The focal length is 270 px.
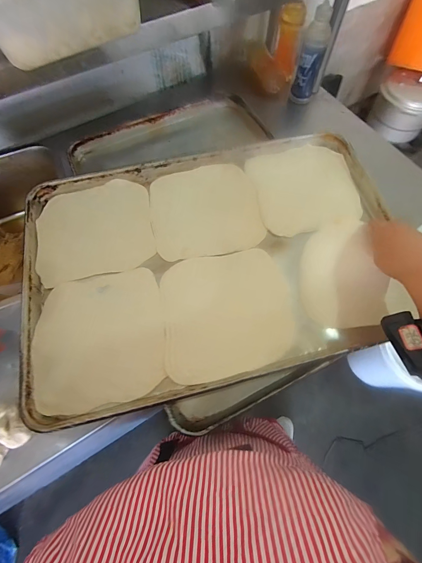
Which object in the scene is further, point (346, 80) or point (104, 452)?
point (346, 80)

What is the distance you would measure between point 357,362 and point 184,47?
4.620 feet

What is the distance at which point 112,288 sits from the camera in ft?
1.42

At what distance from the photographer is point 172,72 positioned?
0.88m

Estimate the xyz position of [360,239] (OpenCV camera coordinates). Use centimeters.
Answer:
(25.1, -7.0, 44.4)

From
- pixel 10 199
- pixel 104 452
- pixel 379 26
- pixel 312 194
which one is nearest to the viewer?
pixel 312 194

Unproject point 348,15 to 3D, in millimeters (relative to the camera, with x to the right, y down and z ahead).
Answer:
(572, -1101, 1096)

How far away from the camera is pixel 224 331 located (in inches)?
15.84

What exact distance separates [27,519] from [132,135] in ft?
2.44

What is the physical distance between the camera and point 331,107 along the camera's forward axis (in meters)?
0.82

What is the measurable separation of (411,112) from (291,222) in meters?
1.16

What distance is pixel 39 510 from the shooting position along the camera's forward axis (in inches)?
19.08

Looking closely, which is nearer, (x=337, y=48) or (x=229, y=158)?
(x=229, y=158)

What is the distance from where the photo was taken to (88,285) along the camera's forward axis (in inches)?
16.87

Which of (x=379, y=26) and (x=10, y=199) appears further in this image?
(x=379, y=26)

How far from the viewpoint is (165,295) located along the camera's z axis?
0.42 m

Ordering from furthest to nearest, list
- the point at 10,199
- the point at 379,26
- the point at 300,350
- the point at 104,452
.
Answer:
1. the point at 379,26
2. the point at 10,199
3. the point at 104,452
4. the point at 300,350

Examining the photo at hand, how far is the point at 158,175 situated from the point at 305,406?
1170 mm

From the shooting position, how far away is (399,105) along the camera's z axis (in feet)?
3.72

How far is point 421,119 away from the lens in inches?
45.39

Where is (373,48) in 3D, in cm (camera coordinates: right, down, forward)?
(76.5, -109.0, 123.6)

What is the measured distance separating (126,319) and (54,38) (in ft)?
1.48

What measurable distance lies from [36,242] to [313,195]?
485 millimetres
